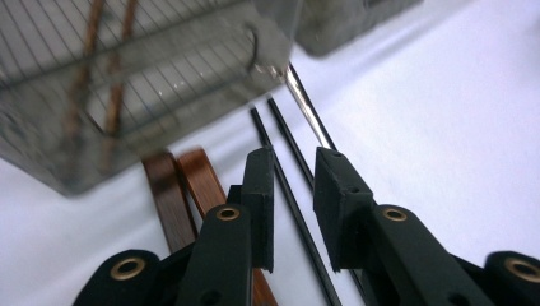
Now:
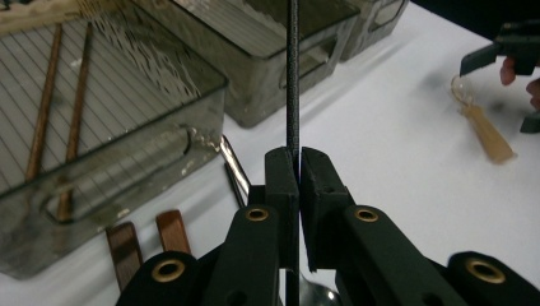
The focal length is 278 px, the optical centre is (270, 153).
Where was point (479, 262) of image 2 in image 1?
on the gripper
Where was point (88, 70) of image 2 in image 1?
out of view
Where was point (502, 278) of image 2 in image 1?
on the gripper
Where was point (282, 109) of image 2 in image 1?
[359, 38]
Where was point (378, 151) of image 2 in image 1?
[482, 95]
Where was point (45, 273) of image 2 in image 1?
[92, 194]
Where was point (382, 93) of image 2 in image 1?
[489, 27]
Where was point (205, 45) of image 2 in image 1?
out of view
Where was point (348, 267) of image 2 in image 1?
on the gripper
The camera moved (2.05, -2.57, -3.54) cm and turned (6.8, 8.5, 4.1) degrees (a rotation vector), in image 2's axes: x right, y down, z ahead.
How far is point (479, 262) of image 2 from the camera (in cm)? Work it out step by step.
Match in image 1: it moves with the camera, so can't triangulate
Depth by eye ≈ 5.7 cm
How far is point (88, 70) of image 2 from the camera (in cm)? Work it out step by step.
Match in image 1: out of view, so can't triangulate
Depth by eye ≈ 26.0 cm
